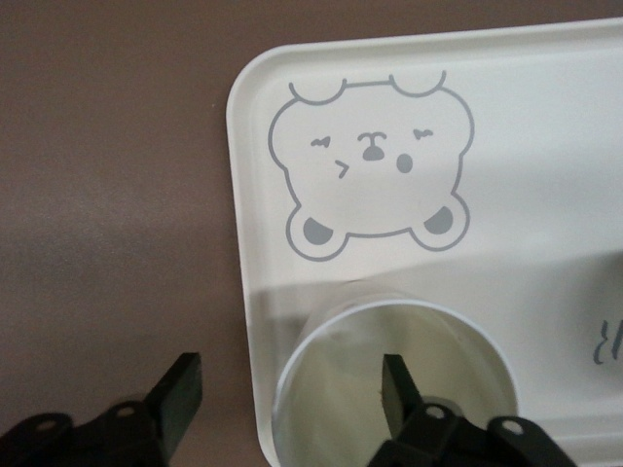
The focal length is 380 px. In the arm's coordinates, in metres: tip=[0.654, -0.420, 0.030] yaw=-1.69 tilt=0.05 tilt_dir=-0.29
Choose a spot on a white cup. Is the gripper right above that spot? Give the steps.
White cup: at (329, 423)
Going straight down, the gripper lands at: (290, 380)
Error right in the picture ~ 0.016 m
Error up in the picture ~ -0.016 m
Picture right, in the arm's axes = (cos(yaw), sin(yaw)) = (cos(-1.69), sin(-1.69)) = (-0.119, -0.993)
Picture up, in the arm's axes = (-sin(yaw), cos(yaw)) = (0.993, -0.119)
Move = error right * picture right + error up * picture up = 0.016 * (-0.119, -0.993) + (-0.016) * (0.993, -0.119) = (-0.018, -0.014) m
New position = tip + move = (0.654, -0.420) + (-0.018, -0.014) = (0.636, -0.434) m
Length of the move = sqrt((-0.018)**2 + (-0.014)**2) = 0.023 m
Lined up (within 0.02 m)? 0.023 >= 0.02, so no
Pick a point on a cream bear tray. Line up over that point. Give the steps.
Cream bear tray: at (440, 167)
Going straight down, the gripper lands at: (290, 380)
Error right in the picture ~ 0.077 m
Error up in the picture ~ 0.095 m
Picture right, in the arm's axes = (cos(yaw), sin(yaw)) = (cos(-1.69), sin(-1.69)) = (-0.119, -0.993)
Picture up, in the arm's axes = (-sin(yaw), cos(yaw)) = (0.993, -0.119)
Move = error right * picture right + error up * picture up = 0.077 * (-0.119, -0.993) + 0.095 * (0.993, -0.119) = (0.085, -0.088) m
New position = tip + move = (0.654, -0.420) + (0.085, -0.088) = (0.739, -0.508) m
Length of the move = sqrt(0.085**2 + (-0.088)**2) = 0.122 m
Lined up to begin with (within 0.02 m)? 0.122 >= 0.02, so no
